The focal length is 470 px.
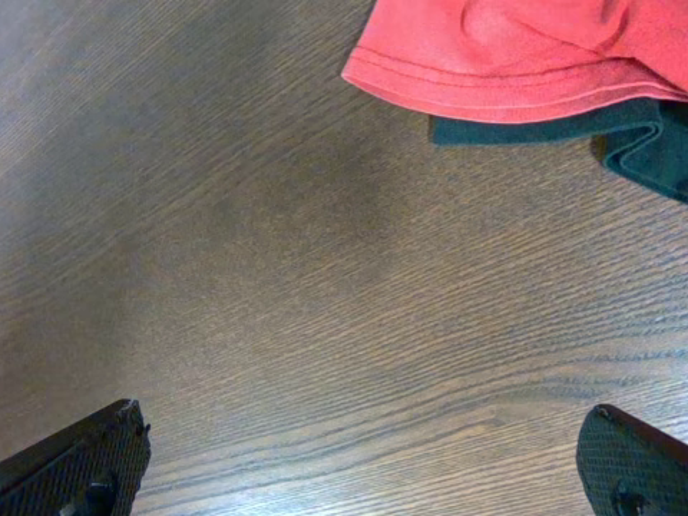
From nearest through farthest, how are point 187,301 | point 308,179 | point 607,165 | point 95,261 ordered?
point 607,165, point 308,179, point 187,301, point 95,261

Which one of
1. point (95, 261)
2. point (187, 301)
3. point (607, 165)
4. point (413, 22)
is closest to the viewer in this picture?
point (607, 165)

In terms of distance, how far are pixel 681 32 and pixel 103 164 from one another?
1.067 feet

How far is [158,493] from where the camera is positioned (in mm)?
309

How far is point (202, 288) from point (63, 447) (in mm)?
220

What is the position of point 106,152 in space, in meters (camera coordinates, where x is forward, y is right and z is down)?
(0.317, -0.159, -0.071)

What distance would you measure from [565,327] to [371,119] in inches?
5.41

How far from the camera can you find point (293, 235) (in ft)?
0.853

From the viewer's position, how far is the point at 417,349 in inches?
9.18

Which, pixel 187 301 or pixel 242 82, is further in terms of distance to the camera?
pixel 187 301

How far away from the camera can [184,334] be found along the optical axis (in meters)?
0.295

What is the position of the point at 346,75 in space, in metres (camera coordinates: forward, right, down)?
(0.237, 0.001, -0.093)

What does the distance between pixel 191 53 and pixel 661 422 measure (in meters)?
0.313

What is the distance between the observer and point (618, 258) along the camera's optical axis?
19.5cm

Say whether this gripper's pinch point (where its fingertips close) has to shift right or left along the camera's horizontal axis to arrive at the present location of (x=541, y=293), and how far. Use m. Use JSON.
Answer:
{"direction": "right", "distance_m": 0.086}

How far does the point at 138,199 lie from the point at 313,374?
0.162 metres

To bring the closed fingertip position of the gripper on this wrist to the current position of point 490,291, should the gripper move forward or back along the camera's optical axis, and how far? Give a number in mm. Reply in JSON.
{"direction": "forward", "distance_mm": 123}

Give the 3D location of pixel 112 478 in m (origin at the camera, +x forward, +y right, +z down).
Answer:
(0.084, -0.041, 0.039)

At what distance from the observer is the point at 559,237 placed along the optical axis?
0.671 feet

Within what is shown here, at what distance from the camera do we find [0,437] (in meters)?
0.377

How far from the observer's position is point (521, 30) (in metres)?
0.202

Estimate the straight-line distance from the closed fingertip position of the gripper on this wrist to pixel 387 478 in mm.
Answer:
169

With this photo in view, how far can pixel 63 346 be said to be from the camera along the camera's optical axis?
343 millimetres

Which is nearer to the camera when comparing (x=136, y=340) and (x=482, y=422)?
(x=482, y=422)

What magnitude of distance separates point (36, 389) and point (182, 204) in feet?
0.650

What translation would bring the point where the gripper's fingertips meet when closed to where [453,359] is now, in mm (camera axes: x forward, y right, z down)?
(131, 50, 15)
